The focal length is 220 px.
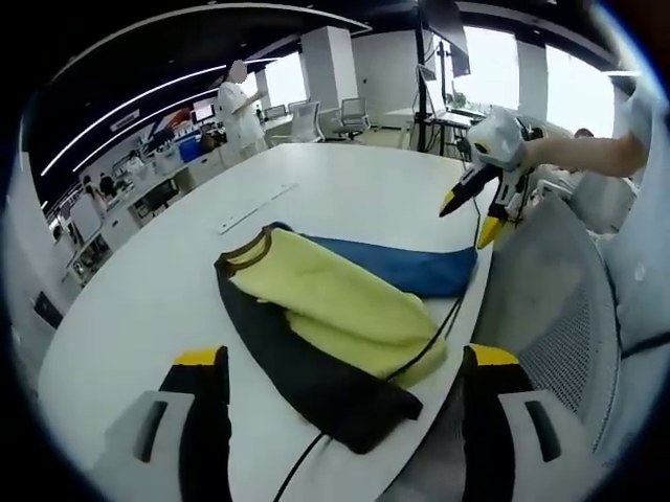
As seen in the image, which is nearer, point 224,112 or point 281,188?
point 281,188

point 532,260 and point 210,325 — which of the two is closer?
point 532,260

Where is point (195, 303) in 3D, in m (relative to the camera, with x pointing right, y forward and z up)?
(-0.285, 0.339, -0.094)

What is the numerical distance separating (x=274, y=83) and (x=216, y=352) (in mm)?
7177

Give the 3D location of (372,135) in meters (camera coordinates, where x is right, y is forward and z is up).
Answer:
(0.544, 4.183, 2.514)

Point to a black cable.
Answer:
(433,341)

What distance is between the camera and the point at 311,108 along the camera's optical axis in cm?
207.4

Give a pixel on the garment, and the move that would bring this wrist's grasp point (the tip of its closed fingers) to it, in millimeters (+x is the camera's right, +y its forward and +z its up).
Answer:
(335,309), offset (-12, 169, -24)

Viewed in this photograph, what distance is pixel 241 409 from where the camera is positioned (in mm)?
201

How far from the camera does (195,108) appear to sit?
16.151ft

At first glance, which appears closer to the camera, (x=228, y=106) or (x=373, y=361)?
(x=373, y=361)

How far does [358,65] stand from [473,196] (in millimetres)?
5300

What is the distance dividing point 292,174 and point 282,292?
568 millimetres

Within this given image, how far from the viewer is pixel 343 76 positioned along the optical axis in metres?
3.25

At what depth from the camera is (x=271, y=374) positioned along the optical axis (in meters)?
0.22

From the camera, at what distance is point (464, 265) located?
312 millimetres

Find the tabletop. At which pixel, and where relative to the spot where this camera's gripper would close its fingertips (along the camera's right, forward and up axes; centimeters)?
(345, 188), offset (0.1, 47.1, 23.2)

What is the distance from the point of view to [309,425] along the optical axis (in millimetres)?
188

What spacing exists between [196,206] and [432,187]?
32.64 inches

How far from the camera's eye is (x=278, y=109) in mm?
3602
